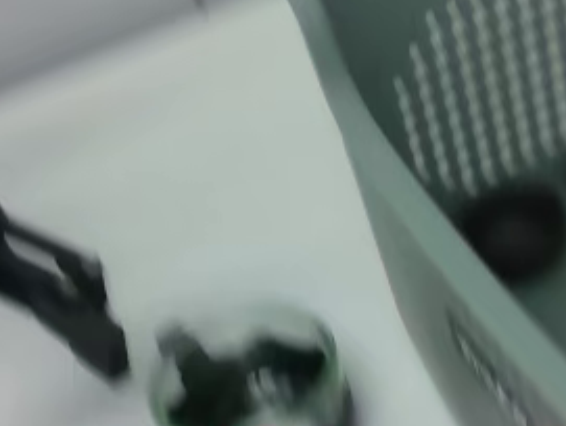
The spot at pixel [416, 97] has a depth from the camera of 51.6 centimetres.
Depth-wise, of the spot at pixel [310, 191] and the spot at pixel [136, 46], the nearer is the spot at pixel [310, 191].
The range from the camera to the spot at pixel [237, 289] is 59.1 centimetres.
